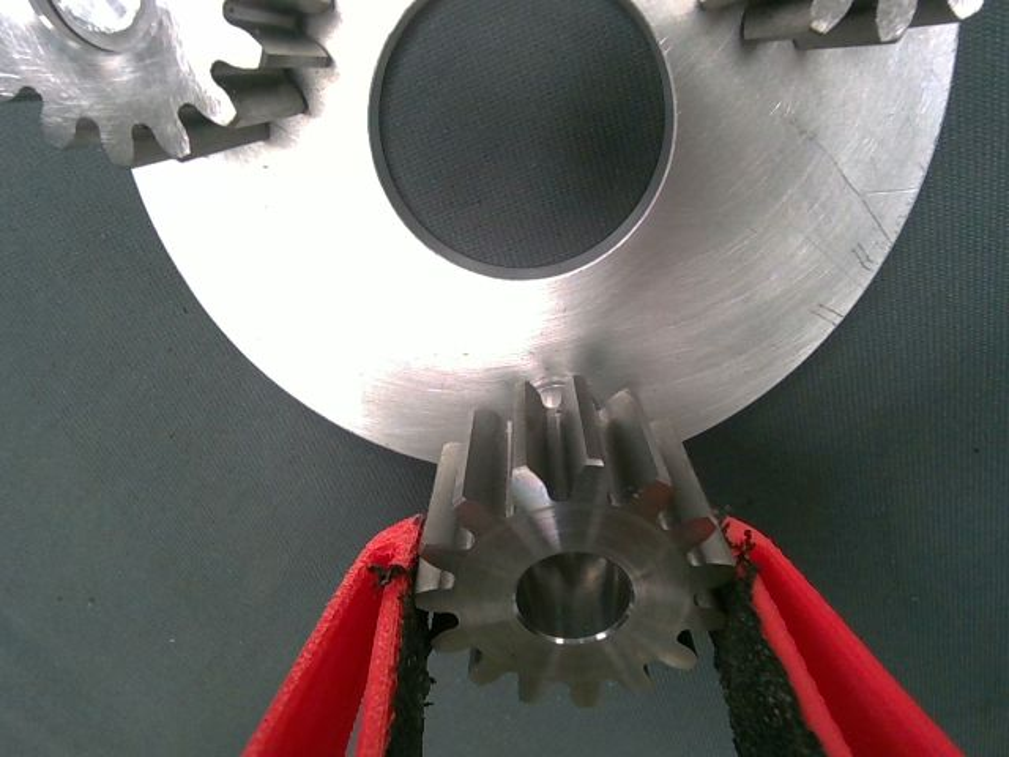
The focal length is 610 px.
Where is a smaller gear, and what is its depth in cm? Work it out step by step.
Location: (576, 552)
Edge pixels: (423, 608), (699, 484)
Size in the image = √((699 - 423)² + (608 - 484)²) = 303 px
Physical size ≈ 4.0 cm
Depth = focal length × physical size / size in the image = 610 × 4.0 / 303 = 8.1 cm
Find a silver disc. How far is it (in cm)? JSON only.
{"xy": [773, 213], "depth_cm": 10.3}
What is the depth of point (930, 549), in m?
0.146
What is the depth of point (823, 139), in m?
0.097
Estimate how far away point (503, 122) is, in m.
0.104
